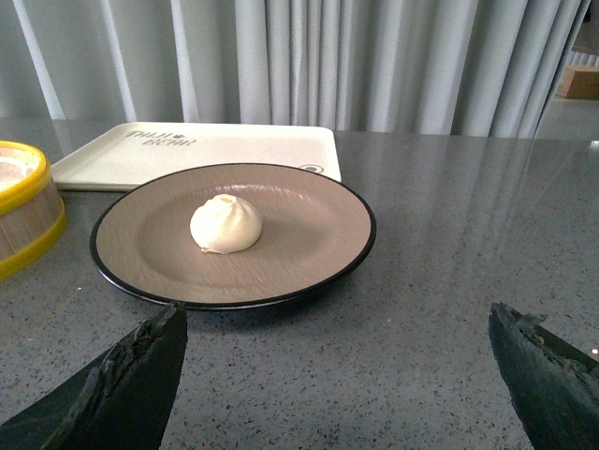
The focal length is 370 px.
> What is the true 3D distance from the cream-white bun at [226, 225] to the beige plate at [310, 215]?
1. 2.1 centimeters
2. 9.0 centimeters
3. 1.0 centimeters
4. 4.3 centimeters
2
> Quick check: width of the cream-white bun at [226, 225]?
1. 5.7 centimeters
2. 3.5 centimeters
1
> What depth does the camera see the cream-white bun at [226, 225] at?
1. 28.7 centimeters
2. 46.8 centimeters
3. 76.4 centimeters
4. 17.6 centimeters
1
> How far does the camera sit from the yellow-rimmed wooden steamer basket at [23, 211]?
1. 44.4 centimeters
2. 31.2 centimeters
2
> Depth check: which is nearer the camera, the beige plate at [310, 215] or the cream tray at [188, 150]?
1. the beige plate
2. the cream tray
1
